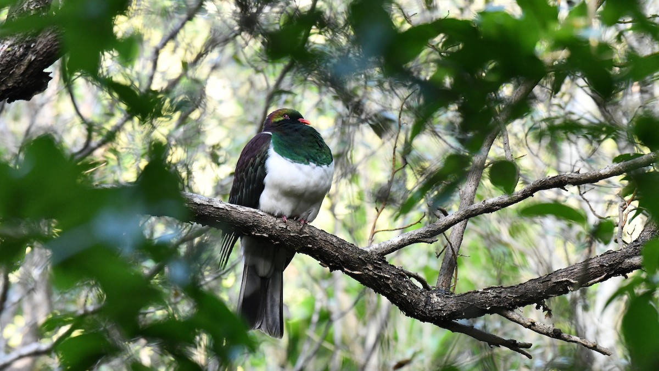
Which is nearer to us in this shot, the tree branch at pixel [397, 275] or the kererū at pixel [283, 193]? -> the tree branch
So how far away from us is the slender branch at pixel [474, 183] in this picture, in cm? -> Depth: 168.5 centimetres.
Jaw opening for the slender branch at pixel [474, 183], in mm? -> Around 24 millimetres across.
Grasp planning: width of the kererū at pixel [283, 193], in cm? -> Looks like 20.2 centimetres.
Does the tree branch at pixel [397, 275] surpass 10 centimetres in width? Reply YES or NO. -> NO
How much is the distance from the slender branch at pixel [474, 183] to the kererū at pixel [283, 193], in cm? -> I get 53.4 centimetres.
